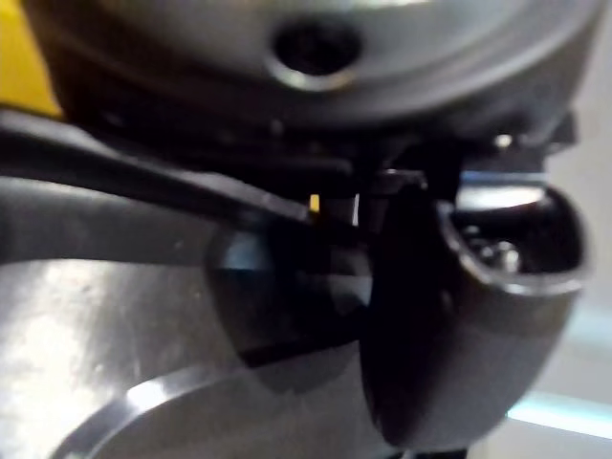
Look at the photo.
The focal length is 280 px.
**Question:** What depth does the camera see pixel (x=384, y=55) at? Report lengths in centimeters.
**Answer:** Estimated at 4.1 cm.

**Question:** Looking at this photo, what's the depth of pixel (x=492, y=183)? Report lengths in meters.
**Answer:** Depth: 0.048 m.

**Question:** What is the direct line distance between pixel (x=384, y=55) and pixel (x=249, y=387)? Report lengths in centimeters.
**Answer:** The distance is about 7.2 cm.

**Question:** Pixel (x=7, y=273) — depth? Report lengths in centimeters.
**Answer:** Pixel (x=7, y=273) sits about 4.9 cm away.

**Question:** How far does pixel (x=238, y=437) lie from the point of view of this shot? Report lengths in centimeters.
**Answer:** That's 6.6 cm.

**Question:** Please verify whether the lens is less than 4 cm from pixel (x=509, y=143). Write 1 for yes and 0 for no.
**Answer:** 0

